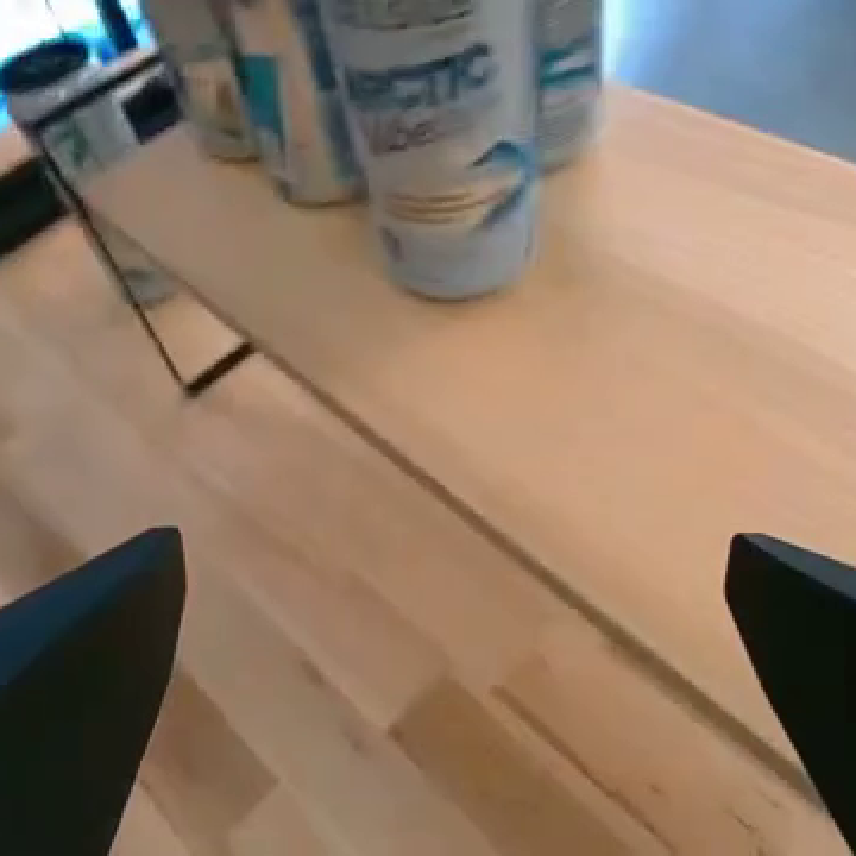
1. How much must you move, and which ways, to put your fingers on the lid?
left 205 mm, up 97 mm, forward 367 mm
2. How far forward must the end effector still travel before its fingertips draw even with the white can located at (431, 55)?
about 139 mm
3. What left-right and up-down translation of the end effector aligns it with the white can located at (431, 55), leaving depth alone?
left 3 mm, up 77 mm
